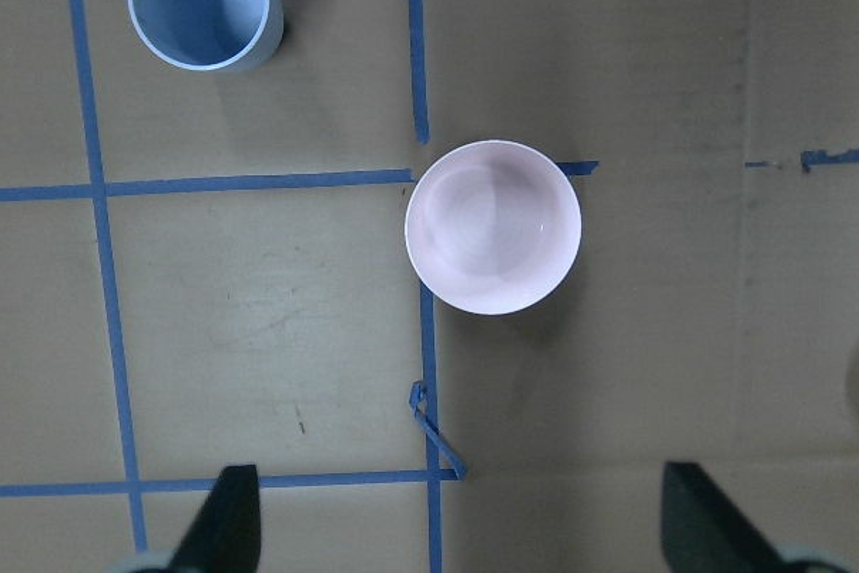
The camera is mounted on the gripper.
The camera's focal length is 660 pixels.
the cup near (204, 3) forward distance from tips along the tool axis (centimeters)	31.0
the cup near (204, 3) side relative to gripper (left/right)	left
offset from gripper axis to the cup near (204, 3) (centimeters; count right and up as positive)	(-15.5, 18.3)
